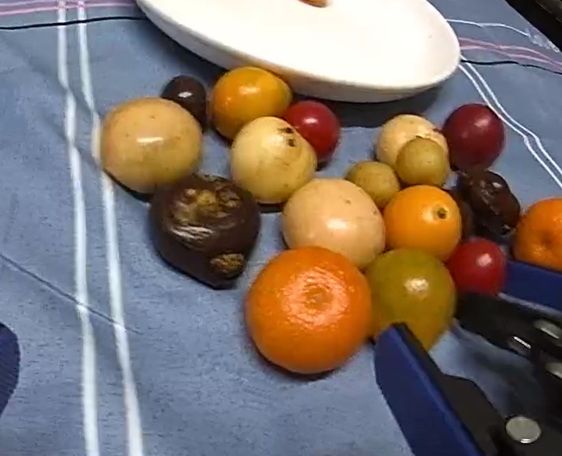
1. Can you tell if pixel (185,302) is closer to the camera than pixel (71,112)? Return a boolean.
True
2. distance camera pixel (10,317)
Use cm. Leave out the unit.
15.2
3. Is pixel (218,372) nearer the camera than pixel (462,282), or is it the reverse?
pixel (218,372)
4. Need depth of pixel (60,264) from the camera. Use cm. Leave out the unit.
17.4
5. Please tell me the depth of pixel (449,284) as seen from the camera. Use cm. Leave out the unit.
18.6
